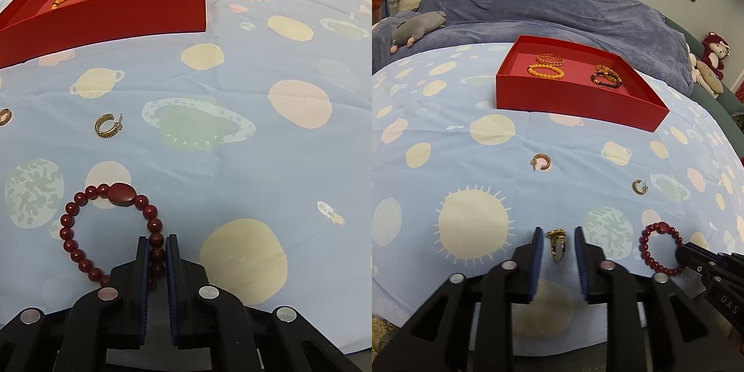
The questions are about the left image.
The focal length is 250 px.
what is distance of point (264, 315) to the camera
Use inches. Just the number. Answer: 2.9
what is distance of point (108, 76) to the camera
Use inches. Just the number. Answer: 7.1
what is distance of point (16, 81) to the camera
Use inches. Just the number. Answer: 7.6
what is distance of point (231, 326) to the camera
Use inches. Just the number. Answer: 2.5
